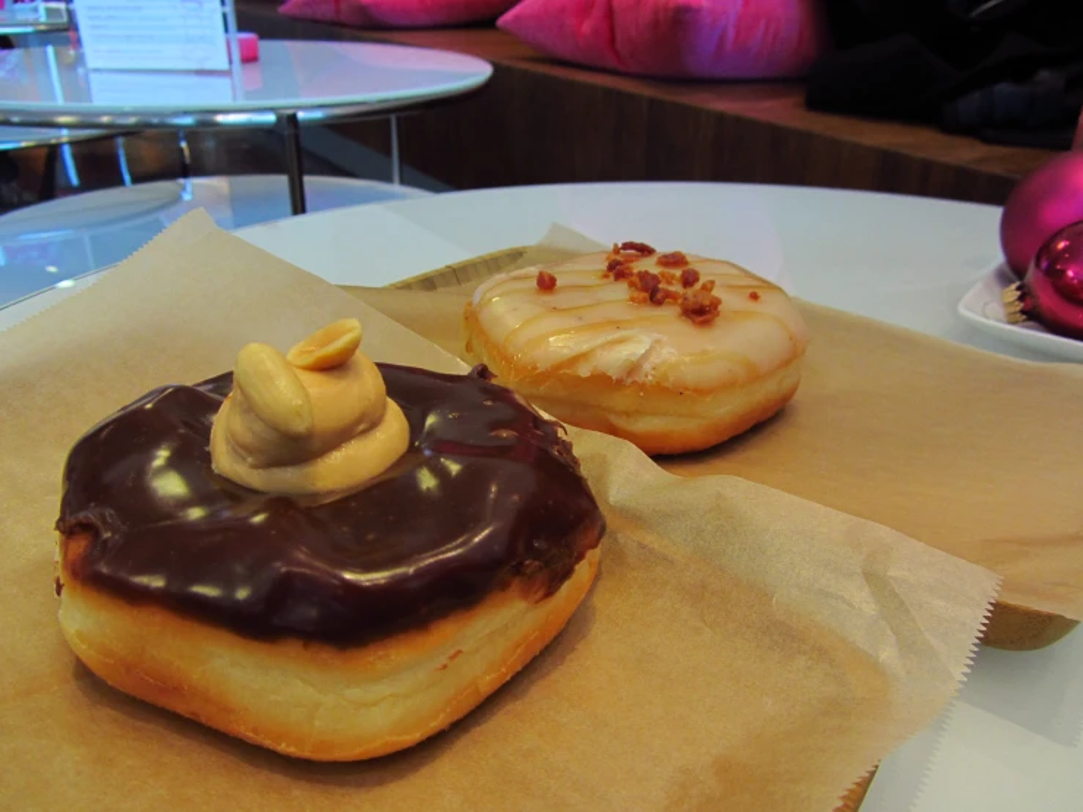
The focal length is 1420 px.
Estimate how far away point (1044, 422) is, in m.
0.346
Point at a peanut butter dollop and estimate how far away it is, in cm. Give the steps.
Position in the image: (308, 416)
Opposite edges: (211, 440), (392, 400)
Apparent size = sqrt((392 - 211)^2 + (440 - 400)^2) = 185 px
Real size: about 3.4 cm
Depth = focal length * real size / apparent size = 1420 * 3.4 / 185 = 26.1 cm
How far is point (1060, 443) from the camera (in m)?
0.338
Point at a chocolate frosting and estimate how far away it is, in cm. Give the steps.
Position in the image: (330, 545)
Opposite edges: (57, 523), (598, 510)
Apparent size = sqrt((598 - 57)^2 + (523 - 510)^2) = 541 px
Real size: about 9.8 cm
Depth = focal length * real size / apparent size = 1420 * 9.8 / 541 = 25.7 cm
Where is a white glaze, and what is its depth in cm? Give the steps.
Position in the image: (641, 329)
Opposite edges: (477, 311), (805, 337)
Apparent size = sqrt((805 - 477)^2 + (337 - 311)^2) = 329 px
Real size: about 8.0 cm
Depth = focal length * real size / apparent size = 1420 * 8.0 / 329 = 34.5 cm
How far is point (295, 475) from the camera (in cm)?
26.3
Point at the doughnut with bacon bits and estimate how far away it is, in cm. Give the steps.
Position in the image: (644, 345)
Opposite edges: (465, 321), (799, 362)
Apparent size = sqrt((799 - 465)^2 + (362 - 321)^2) = 337 px
Real size: about 8.1 cm
Depth = focal length * real size / apparent size = 1420 * 8.1 / 337 = 34.1 cm
